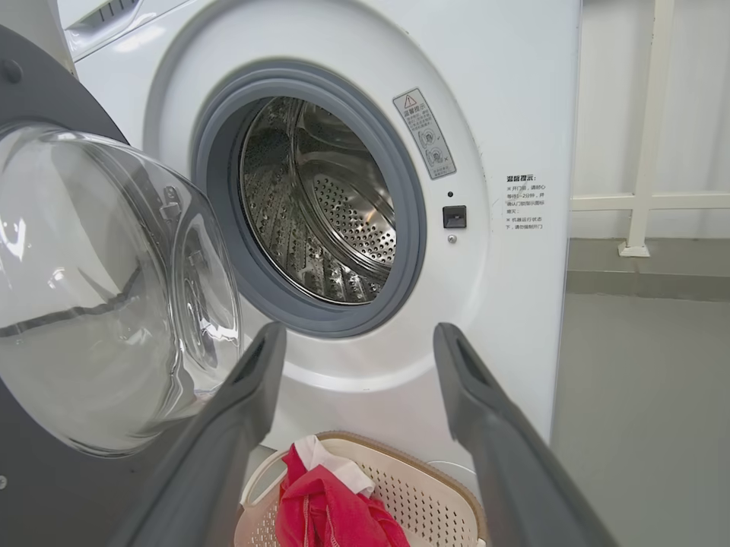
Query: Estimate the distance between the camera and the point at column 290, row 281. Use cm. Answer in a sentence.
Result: It's roughly 59.1 centimetres from the lens.
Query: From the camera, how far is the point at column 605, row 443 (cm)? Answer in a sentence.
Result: Its depth is about 61.6 centimetres.
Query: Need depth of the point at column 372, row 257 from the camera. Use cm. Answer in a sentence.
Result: The point at column 372, row 257 sits about 79.4 centimetres away.
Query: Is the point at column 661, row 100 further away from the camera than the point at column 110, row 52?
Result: yes
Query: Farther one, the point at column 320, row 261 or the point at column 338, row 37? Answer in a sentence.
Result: The point at column 320, row 261 sits farther back.
